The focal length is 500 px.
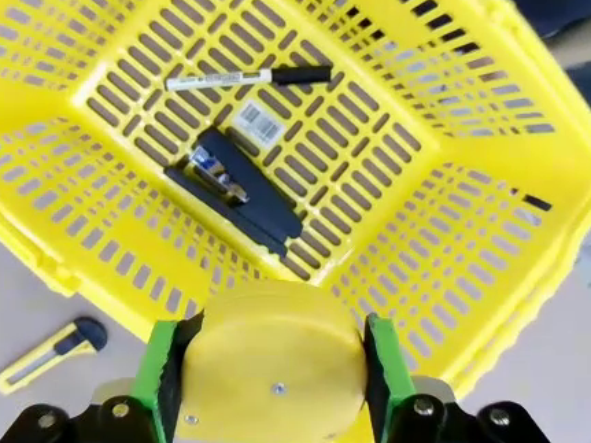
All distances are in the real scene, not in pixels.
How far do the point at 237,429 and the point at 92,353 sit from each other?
35.3cm

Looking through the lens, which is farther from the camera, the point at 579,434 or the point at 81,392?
the point at 579,434

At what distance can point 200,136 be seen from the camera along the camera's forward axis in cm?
38.6

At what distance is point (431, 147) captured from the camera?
1.411 ft

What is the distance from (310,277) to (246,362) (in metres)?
0.319

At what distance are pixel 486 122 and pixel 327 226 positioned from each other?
167mm

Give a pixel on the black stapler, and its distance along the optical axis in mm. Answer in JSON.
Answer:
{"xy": [236, 194], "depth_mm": 406}

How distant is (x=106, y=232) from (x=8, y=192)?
6.7 cm

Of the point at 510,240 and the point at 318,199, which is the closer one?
the point at 510,240

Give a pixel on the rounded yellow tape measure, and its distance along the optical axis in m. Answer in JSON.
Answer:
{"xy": [268, 392], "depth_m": 0.132}

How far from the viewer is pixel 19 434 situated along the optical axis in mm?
86

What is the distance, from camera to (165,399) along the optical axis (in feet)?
0.369

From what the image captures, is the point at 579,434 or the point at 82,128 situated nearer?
the point at 82,128

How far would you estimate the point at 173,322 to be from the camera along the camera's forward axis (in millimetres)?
132

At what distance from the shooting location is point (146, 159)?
401mm

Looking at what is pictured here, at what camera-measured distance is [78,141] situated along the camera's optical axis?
351 millimetres

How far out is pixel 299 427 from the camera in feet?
0.455

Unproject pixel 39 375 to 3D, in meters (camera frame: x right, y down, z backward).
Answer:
(-0.253, 0.157, -0.434)

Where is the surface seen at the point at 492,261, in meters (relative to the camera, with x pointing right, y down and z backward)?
(0.128, 0.027, -0.304)
